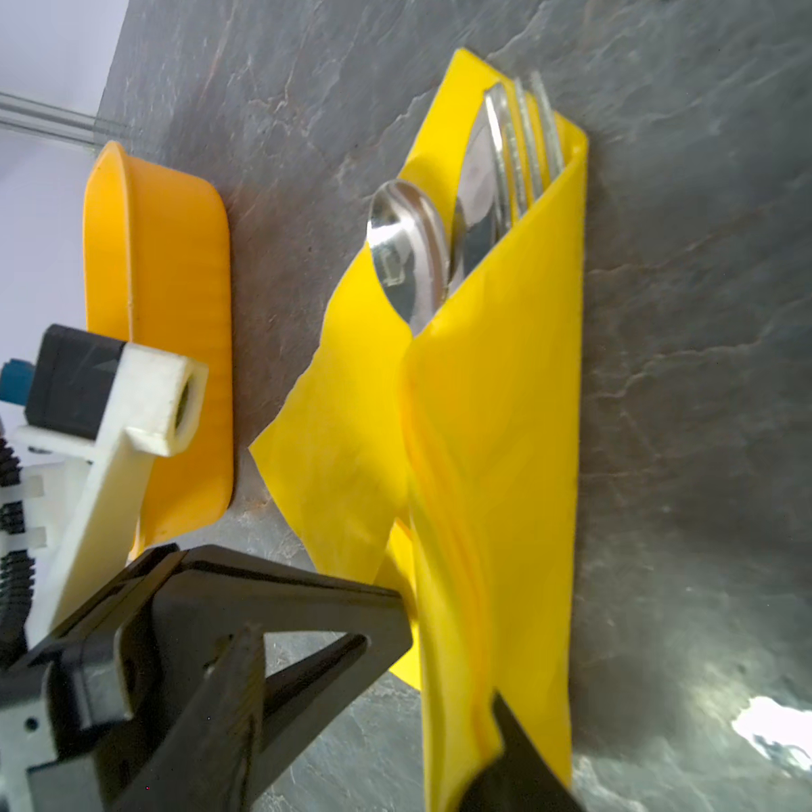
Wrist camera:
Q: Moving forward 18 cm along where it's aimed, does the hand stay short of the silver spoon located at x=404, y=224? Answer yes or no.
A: No.
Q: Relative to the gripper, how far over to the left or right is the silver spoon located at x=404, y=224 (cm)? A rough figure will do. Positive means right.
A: 2
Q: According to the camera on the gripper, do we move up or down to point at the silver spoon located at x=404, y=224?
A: up
